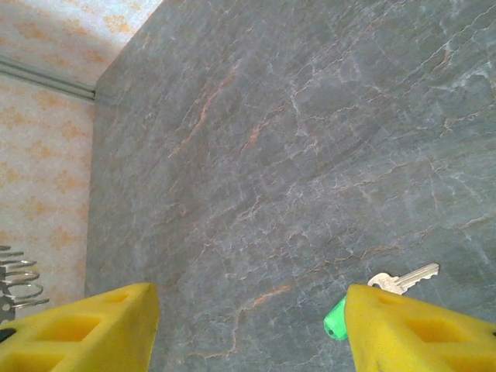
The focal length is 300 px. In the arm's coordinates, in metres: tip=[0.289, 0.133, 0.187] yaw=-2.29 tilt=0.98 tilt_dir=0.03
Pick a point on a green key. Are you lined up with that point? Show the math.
Green key: pixel (335, 325)
Where the gripper would land, going straight down: (426, 267)
Error right in the picture ≈ -0.071 m
Error up in the picture ≈ -0.048 m
Picture right, in the arm's axes = (cos(yaw), sin(yaw)) = (cos(-2.29), sin(-2.29)) = (-0.659, -0.752)
Picture up, in the arm's axes = (-sin(yaw), cos(yaw)) = (0.752, -0.659)
Move = error right × picture right + error up × picture up = -0.071 × (-0.659, -0.752) + (-0.048) × (0.752, -0.659) = (0.011, 0.085) m
Goal = tip + move = (0.289, 0.133) + (0.011, 0.085) = (0.300, 0.218) m
Length of the move = √(0.011² + 0.085²) = 0.086 m
Lined up (within 0.02 m)? 0.086 ≥ 0.02, so no
